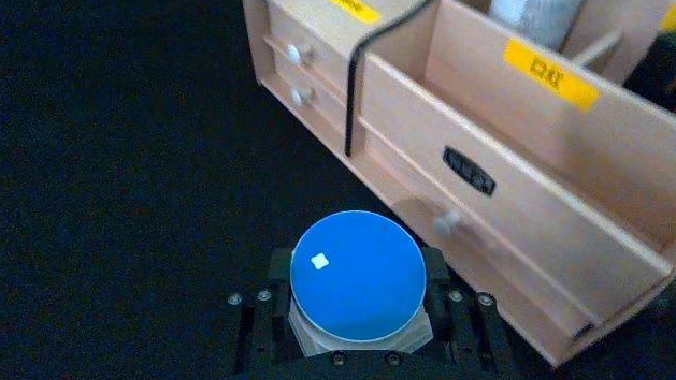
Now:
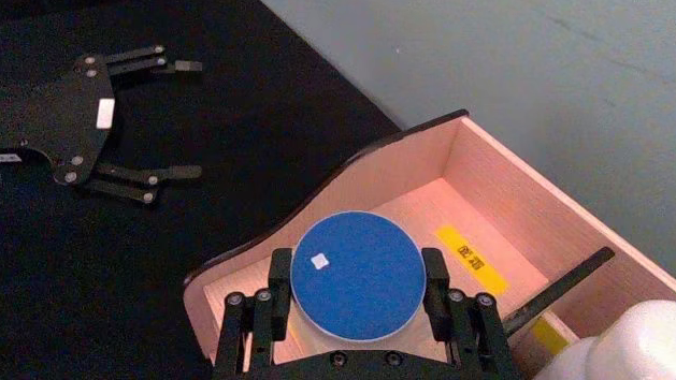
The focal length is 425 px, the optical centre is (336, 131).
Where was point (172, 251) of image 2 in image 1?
[209, 34]
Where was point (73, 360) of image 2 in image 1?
[150, 96]
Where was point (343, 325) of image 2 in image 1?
moved
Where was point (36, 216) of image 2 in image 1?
[83, 25]
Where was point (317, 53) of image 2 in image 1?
out of view
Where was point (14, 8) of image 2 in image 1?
out of view
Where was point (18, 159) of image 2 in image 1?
out of view
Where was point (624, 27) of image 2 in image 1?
out of view
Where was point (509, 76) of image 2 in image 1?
out of view
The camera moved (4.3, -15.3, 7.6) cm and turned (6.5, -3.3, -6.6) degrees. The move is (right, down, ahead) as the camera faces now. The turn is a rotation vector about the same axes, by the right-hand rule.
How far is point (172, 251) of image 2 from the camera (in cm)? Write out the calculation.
Same point in image 1: (209, 34)
Lens distortion: small
Corrected for the turn = (209, 34) rotated by (-6.5, 3.3, 6.6) degrees = (246, 73)
Shift in y = 73 − 251 = -178 px
Pixels from centre = 73 − 131 = -58 px
Depth = (focal length × move down − pixels from centre × move ahead) / shift = (425 × (-15.3) − (-58) × 7.6) / (-178) = (-6502.5 − (-440.8)) / (-178) = -6061.7 / (-178) = 34.1 cm
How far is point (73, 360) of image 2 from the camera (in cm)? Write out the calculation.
Same point in image 1: (150, 96)
Lens distortion: small
Corrected for the turn = (150, 96) rotated by (-6.5, 3.3, 6.6) degrees = (182, 125)
Shift in y = 125 − 360 = -235 px
Pixels from centre = 125 − 131 = -6 px
Depth = (focal length × move down − pixels from centre × move ahead) / shift = (425 × (-15.3) − (-6) × 7.6) / (-235) = (-6502.5 − (-45.6)) / (-235) = -6456.9 / (-235) = 27.5 cm
